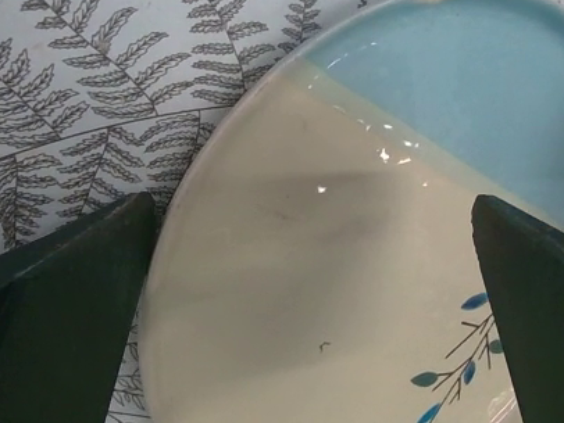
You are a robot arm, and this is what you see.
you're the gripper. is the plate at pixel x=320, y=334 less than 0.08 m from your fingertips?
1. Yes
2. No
1
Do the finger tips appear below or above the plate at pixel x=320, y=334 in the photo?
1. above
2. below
1
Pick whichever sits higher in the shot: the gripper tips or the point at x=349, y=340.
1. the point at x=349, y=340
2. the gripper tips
2
